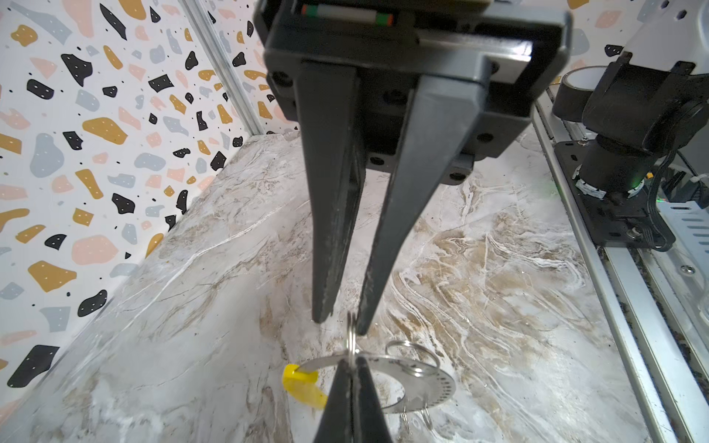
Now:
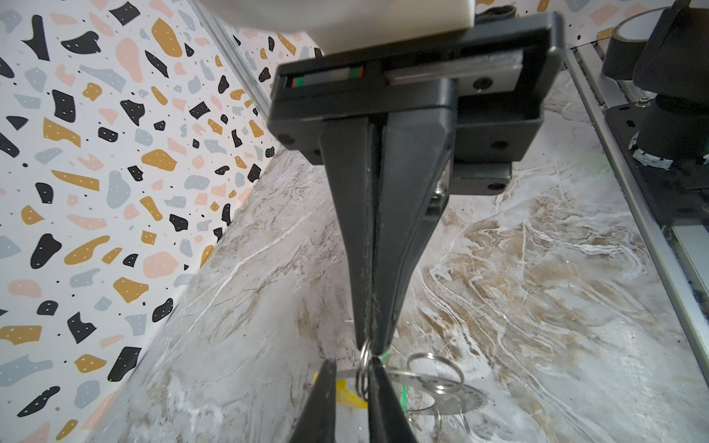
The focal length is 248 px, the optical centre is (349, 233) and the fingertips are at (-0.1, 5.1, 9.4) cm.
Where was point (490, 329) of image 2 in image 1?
[455, 332]
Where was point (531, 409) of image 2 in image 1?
[489, 408]
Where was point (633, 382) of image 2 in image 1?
[574, 381]
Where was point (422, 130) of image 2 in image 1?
[453, 103]
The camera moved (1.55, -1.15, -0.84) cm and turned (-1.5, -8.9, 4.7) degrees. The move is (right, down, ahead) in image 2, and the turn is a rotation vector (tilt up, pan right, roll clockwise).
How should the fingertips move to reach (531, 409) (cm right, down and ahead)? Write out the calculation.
Same point in image 1: (489, 408)
Lens distortion: small
Without the rotation = (489, 408) rotated by (1.5, 8.9, -4.7) degrees = (558, 403)
Parallax in x = 558 - 531 = 27 px
Pixels from centre = 558 - 349 = 209 px
Depth = (focal length * move right - pixels from centre * move ahead) / parallax = (248 * 1.55 - 209 * (-0.84)) / 27 = (384.4 - (-175.56)) / 27 = 559.96 / 27 = 20.7 cm
Right of the camera ≈ 15.3 cm
Down from the camera ≈ 13.8 cm
Offset = (right, down, depth) - fingertips = (15.3, 13.8, 20.7) - (-0.1, 5.1, 9.4) = (15.4, 8.7, 11.3) cm
Between the fingers? no
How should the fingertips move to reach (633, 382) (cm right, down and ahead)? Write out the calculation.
Same point in image 1: (574, 381)
Lens distortion: small
Without the rotation = (574, 381) rotated by (1.5, 8.9, -4.7) degrees = (666, 375)
Parallax in x = 666 - 633 = 33 px
Pixels from centre = 666 - 349 = 317 px
Depth = (focal length * move right - pixels from centre * move ahead) / parallax = (248 * 1.55 - 317 * (-0.84)) / 33 = (384.4 - (-266.28)) / 33 = 650.68 / 33 = 19.7 cm
Right of the camera ≈ 22.8 cm
Down from the camera ≈ 11.0 cm
Offset = (right, down, depth) - fingertips = (22.8, 11.0, 19.7) - (-0.1, 5.1, 9.4) = (22.9, 5.9, 10.3) cm
Between the fingers? no
